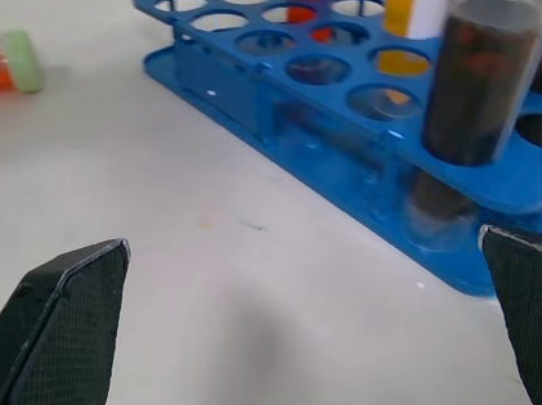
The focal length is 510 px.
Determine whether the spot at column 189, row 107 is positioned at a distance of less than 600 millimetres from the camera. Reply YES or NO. YES
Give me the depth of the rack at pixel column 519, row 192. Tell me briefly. I'd estimate 162 millimetres.
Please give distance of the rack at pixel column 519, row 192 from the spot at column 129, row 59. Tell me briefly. Around 249 millimetres.
